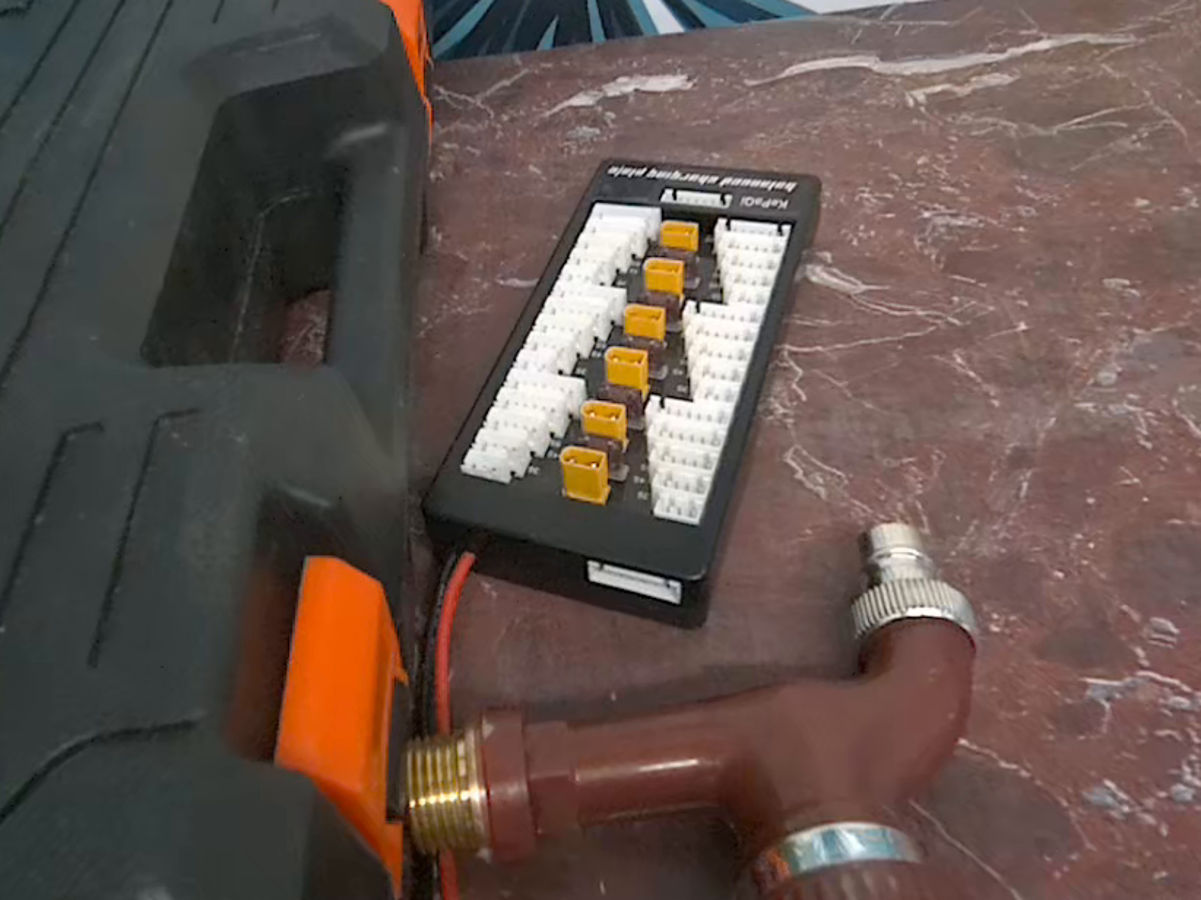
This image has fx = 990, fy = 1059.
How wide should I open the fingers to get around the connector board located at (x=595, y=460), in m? 0.064
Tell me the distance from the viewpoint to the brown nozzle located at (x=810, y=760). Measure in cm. 16.7
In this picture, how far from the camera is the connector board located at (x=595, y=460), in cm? 22.7
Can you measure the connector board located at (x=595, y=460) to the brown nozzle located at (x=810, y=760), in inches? 3.2
